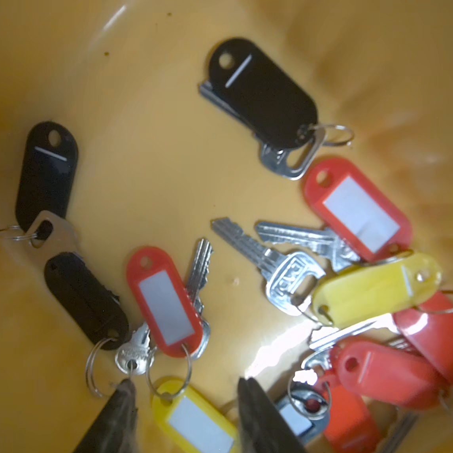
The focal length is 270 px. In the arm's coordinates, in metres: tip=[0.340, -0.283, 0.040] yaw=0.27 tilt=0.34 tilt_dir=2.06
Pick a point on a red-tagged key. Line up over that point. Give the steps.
Red-tagged key: pixel (344, 198)
Where the gripper would land: (192, 349)
Offset right in the image ≈ 0.062 m
Offset up in the image ≈ 0.063 m
Image right, in the arm's axes = (cos(yaw), sin(yaw)) = (cos(0.27), sin(0.27)) = (0.964, 0.267)
Image up, in the arm's axes = (-sin(yaw), cos(yaw)) = (-0.267, 0.964)
Move = offset right × image right + offset up × image up = 0.062 × (0.964, 0.267) + 0.063 × (-0.267, 0.964) = (0.043, 0.077) m
New position = tip + move = (0.340, -0.283) + (0.043, 0.077) = (0.383, -0.206) m
Length of the move = √(0.043² + 0.077²) = 0.088 m
Lined up before moving (within 0.02 m)? 0.088 ≥ 0.02, so no
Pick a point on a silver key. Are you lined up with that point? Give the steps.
Silver key: pixel (323, 242)
Where the gripper would land: (192, 349)
Offset right in the image ≈ 0.055 m
Offset up in the image ≈ 0.046 m
Image right, in the arm's axes = (cos(yaw), sin(yaw)) = (cos(0.27), sin(0.27)) = (0.964, 0.267)
Image up, in the arm's axes = (-sin(yaw), cos(yaw)) = (-0.267, 0.964)
Move = offset right × image right + offset up × image up = 0.055 × (0.964, 0.267) + 0.046 × (-0.267, 0.964) = (0.041, 0.059) m
New position = tip + move = (0.340, -0.283) + (0.041, 0.059) = (0.381, -0.224) m
Length of the move = √(0.041² + 0.059²) = 0.072 m
Lined up (within 0.02 m)? 0.072 ≥ 0.02, so no
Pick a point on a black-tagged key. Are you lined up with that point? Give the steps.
Black-tagged key: pixel (251, 84)
Where the gripper would land: (192, 349)
Offset right in the image ≈ 0.024 m
Offset up in the image ≈ 0.105 m
Image right, in the arm's axes = (cos(yaw), sin(yaw)) = (cos(0.27), sin(0.27)) = (0.964, 0.267)
Image up, in the arm's axes = (-sin(yaw), cos(yaw)) = (-0.267, 0.964)
Move = offset right × image right + offset up × image up = 0.024 × (0.964, 0.267) + 0.105 × (-0.267, 0.964) = (-0.005, 0.108) m
New position = tip + move = (0.340, -0.283) + (-0.005, 0.108) = (0.335, -0.175) m
Length of the move = √((-0.005)² + 0.108²) = 0.108 m
Lined up (within 0.02 m)? 0.108 ≥ 0.02, so no
